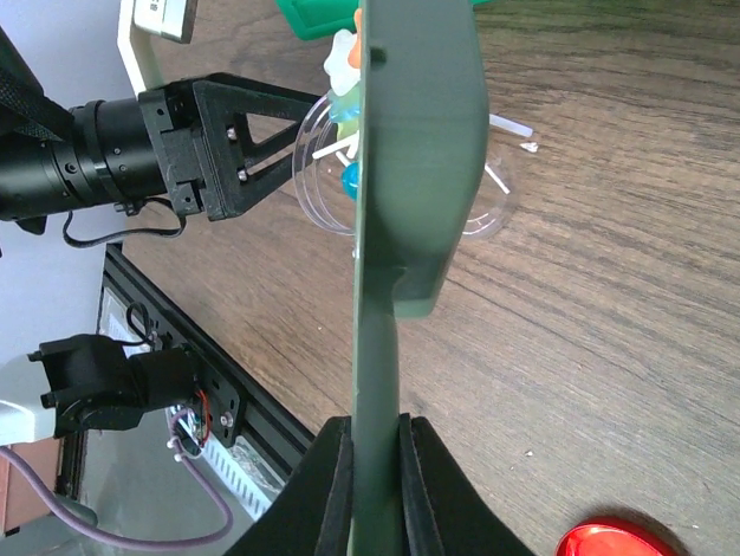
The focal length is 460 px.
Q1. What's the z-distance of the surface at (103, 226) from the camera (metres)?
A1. I'd estimate 0.687 metres.

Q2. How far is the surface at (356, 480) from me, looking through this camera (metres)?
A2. Approximately 0.075 metres.

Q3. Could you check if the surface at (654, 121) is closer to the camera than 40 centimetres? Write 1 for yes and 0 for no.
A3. 1

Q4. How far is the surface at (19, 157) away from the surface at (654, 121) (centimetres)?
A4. Approximately 32.4 centimetres.

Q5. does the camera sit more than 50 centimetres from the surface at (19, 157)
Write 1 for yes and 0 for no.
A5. 0

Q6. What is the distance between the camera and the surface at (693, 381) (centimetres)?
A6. It's roughly 21.6 centimetres from the lens.

